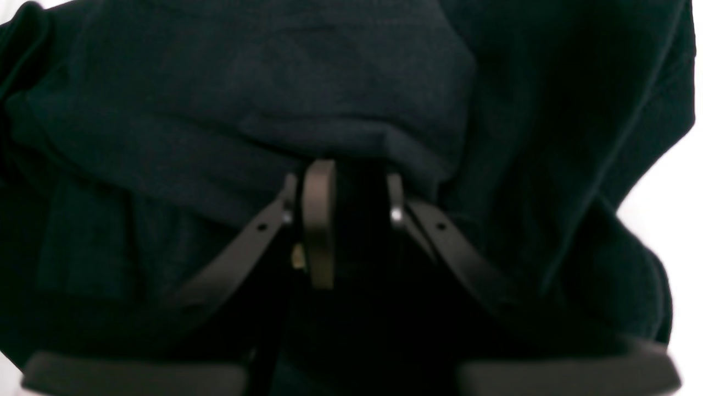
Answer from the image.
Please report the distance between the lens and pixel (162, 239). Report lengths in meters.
0.125 m
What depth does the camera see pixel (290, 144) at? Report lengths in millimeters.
114 mm
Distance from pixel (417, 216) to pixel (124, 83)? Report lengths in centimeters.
13.4 cm
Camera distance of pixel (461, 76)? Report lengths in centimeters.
10.7 cm
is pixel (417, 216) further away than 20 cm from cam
no
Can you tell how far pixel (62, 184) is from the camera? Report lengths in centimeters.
13.6 cm
